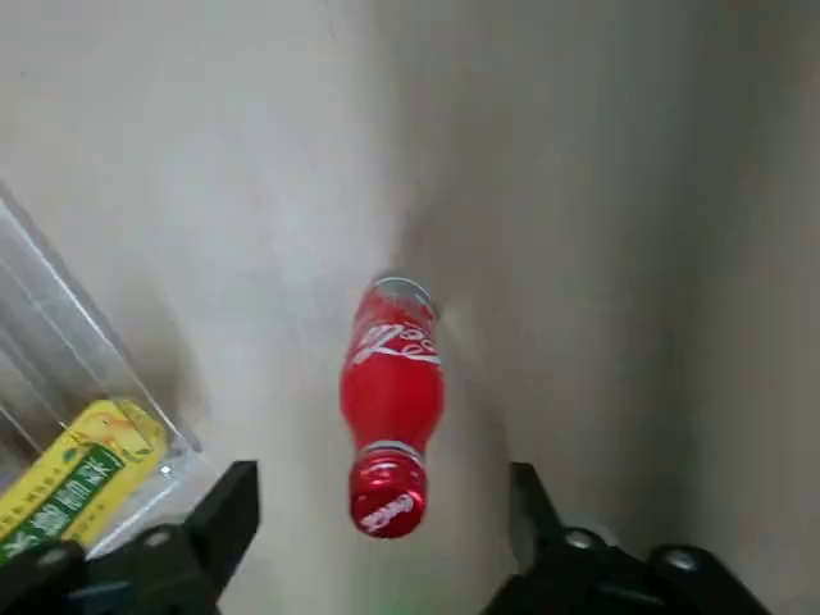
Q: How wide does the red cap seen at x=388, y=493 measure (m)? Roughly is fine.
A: 0.03 m
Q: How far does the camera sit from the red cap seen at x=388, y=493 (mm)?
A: 174 mm
